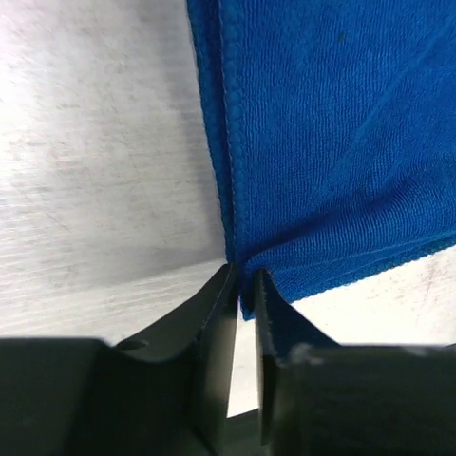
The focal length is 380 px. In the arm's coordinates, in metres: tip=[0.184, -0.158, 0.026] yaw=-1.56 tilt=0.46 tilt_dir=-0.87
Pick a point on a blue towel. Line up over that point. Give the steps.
Blue towel: pixel (385, 133)
Spot straight below the gripper: (243, 271)
Error right in the image: about 0.062 m
Error up in the image: about 0.047 m
Image right, in the arm's axes = (cos(yaw), sin(yaw)) = (cos(-1.56), sin(-1.56)) = (0.011, -1.000)
Image up, in the arm's axes = (-sin(yaw), cos(yaw)) = (1.000, 0.011)
Move = error right * image right + error up * image up = 0.062 * (0.011, -1.000) + 0.047 * (1.000, 0.011) = (0.048, -0.061) m
Goal = tip + move = (0.184, -0.158) + (0.048, -0.061) = (0.232, -0.219) m
Distance to move = sqrt(0.048^2 + (-0.061)^2) = 0.078 m
Already lined up (within 0.02 m)? 0.078 >= 0.02, so no
